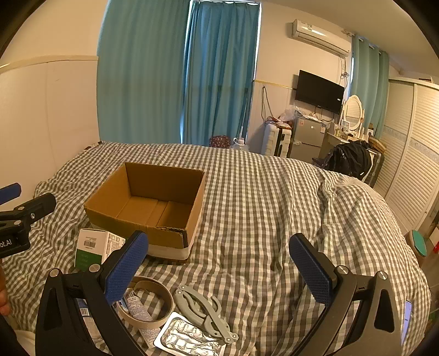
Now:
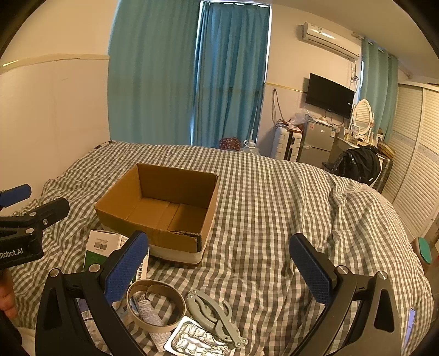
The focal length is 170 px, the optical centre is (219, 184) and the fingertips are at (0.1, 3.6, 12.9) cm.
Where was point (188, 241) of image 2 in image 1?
[175, 238]
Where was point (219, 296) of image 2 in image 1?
[207, 292]
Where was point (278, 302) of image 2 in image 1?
[267, 297]
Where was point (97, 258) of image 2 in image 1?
[87, 256]
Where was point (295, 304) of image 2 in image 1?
[286, 298]
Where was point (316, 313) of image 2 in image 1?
[307, 307]
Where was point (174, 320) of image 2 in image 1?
[163, 316]
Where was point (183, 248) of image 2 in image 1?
[170, 244]
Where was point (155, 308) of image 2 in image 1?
[144, 304]
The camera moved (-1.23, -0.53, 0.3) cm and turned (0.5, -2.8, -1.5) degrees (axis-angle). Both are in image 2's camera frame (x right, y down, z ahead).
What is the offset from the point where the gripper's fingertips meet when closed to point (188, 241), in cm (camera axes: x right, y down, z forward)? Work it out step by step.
In image 1: (175, 238)
Lens distortion: small
Corrected for the turn = (175, 238) rotated by (-0.5, 2.8, 1.5) degrees = (182, 238)
Shift in x = 182 − 188 = -6 px, too small to triangulate
Estimated depth ≈ 25.1 cm
Right of the camera ≈ -4.7 cm
Down from the camera ≈ 9.0 cm
Offset = (right, down, depth) − fingertips = (-4.7, 9.0, 25.1) − (0.1, 3.6, 12.9) = (-4.8, 5.4, 12.2) cm
Between the fingers? no
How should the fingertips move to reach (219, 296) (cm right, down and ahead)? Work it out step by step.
In image 1: (207, 292)
Lens distortion: too large to triangulate
Estimated depth ≈ 24.5 cm
Right of the camera ≈ 0.1 cm
Down from the camera ≈ 19.3 cm
Offset = (right, down, depth) − fingertips = (0.1, 19.3, 24.5) − (0.1, 3.6, 12.9) = (0.0, 15.7, 11.6) cm
Between the fingers? no
